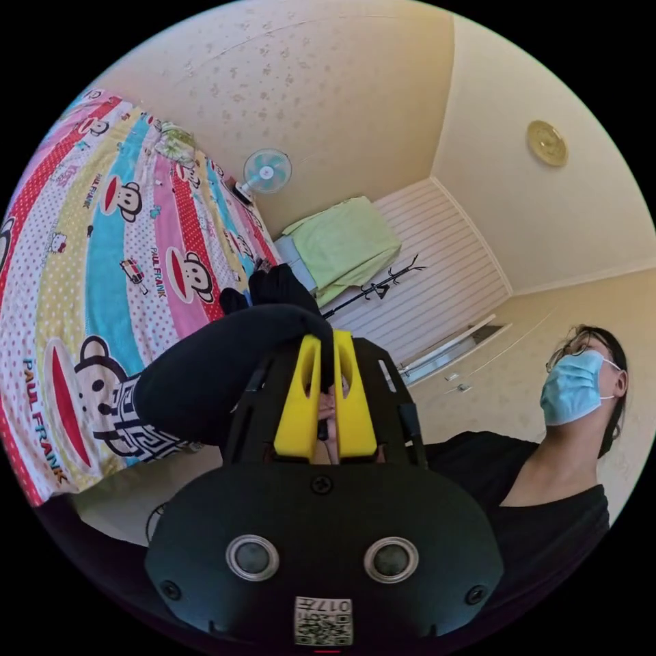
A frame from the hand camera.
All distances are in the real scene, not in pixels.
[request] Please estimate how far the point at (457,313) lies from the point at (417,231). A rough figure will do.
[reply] around 130 cm
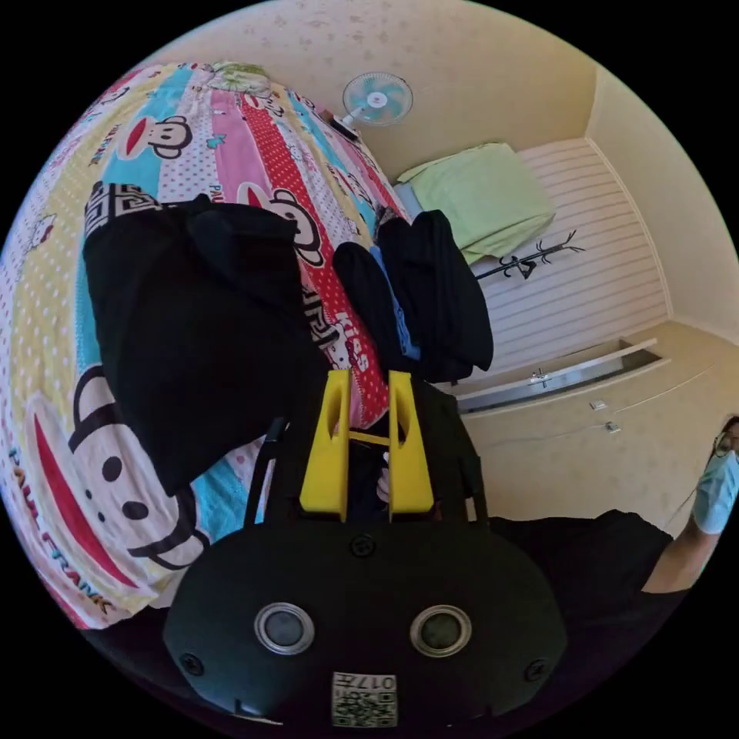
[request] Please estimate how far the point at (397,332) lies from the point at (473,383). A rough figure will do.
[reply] around 228 cm
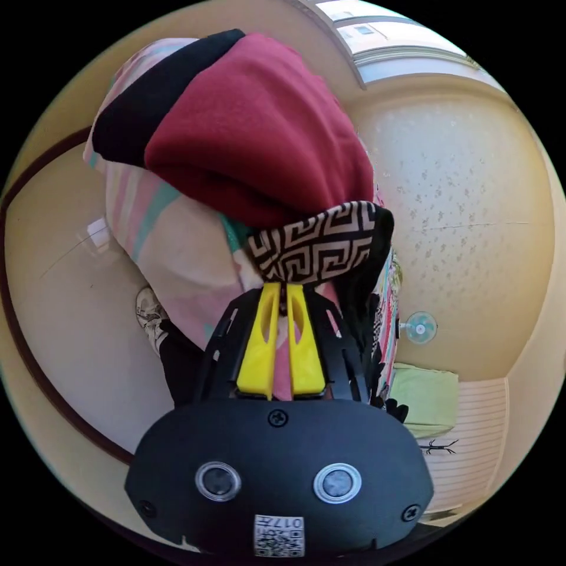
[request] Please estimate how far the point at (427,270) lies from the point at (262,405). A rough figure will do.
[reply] around 204 cm
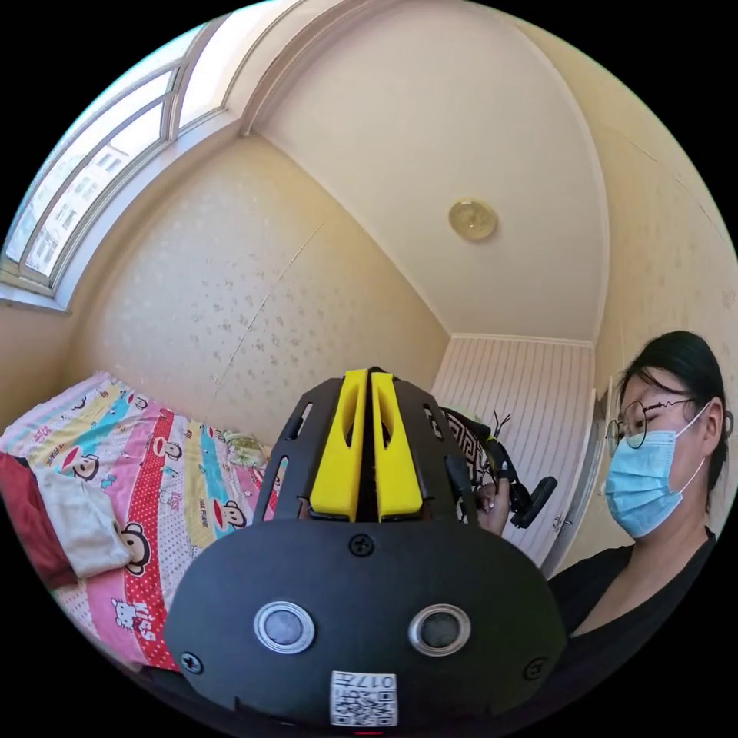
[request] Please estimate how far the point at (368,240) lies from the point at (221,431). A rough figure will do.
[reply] around 254 cm
